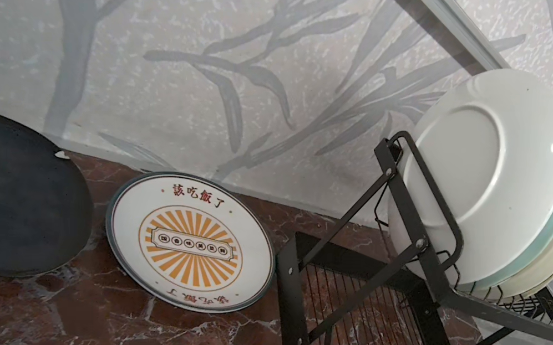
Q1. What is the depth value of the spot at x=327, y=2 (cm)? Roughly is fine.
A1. 51

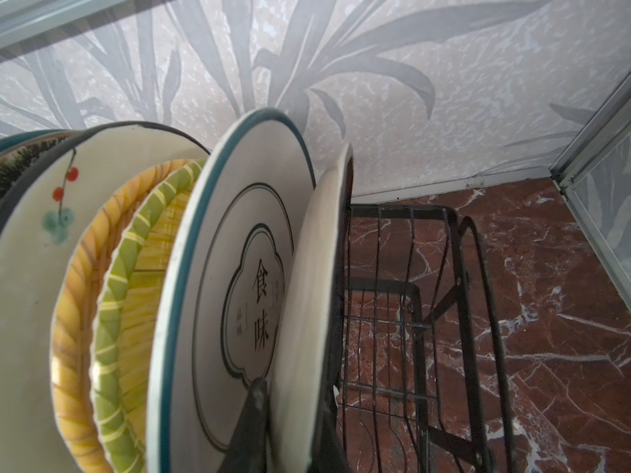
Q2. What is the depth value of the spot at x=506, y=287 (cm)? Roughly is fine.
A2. 43

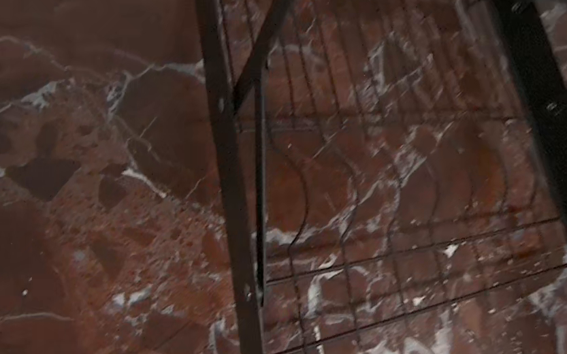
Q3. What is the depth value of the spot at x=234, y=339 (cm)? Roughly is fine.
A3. 28

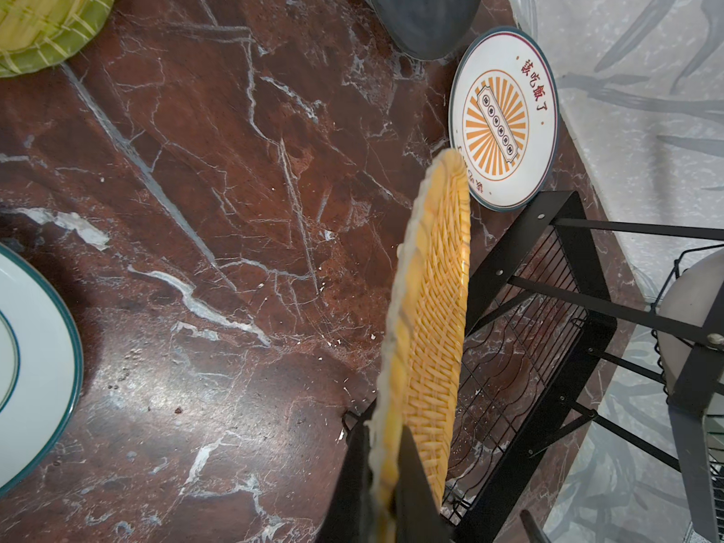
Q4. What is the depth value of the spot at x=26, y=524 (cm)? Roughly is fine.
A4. 25

